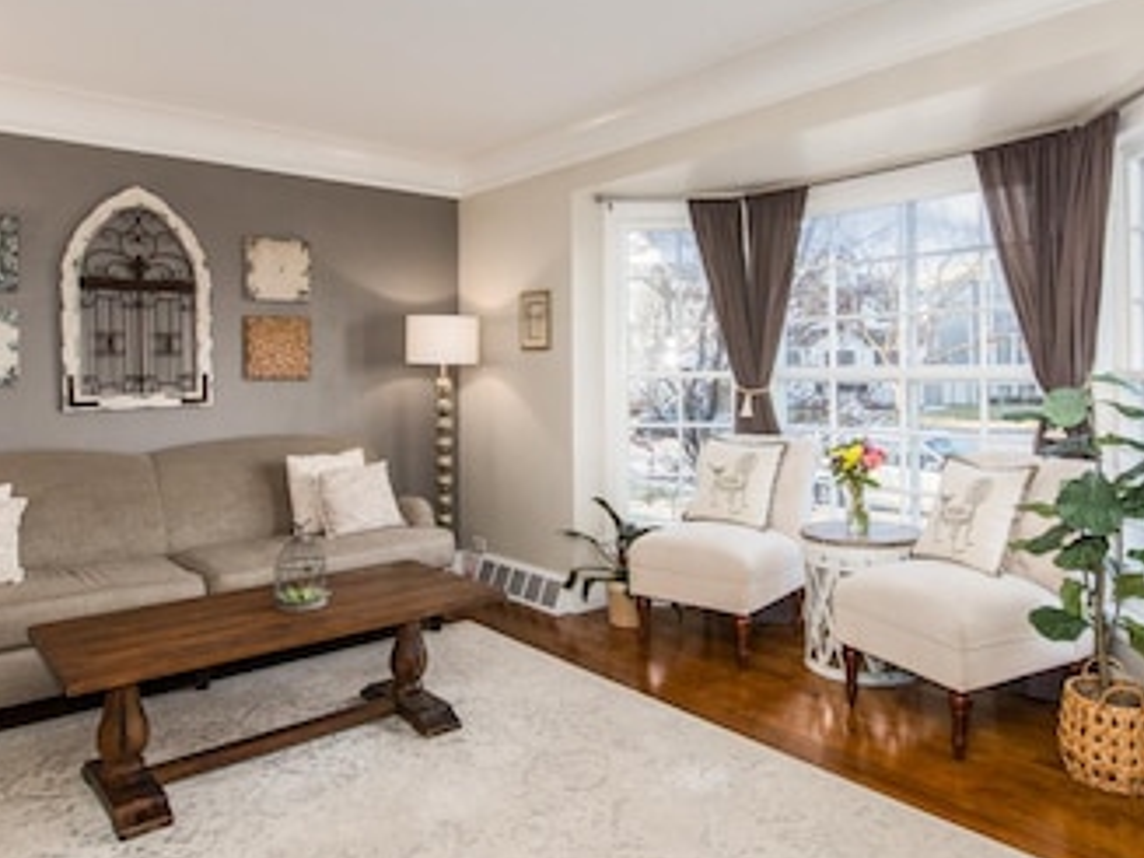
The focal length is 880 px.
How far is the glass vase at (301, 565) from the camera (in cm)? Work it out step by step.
Opposite edges: (301, 529), (301, 611)
Physical size ≈ 28.5 cm
Size in the image = 611 − 529 = 82 px
Depth = focal length × physical size / size in the image = 880 × 28.5 / 82 = 305.9 cm
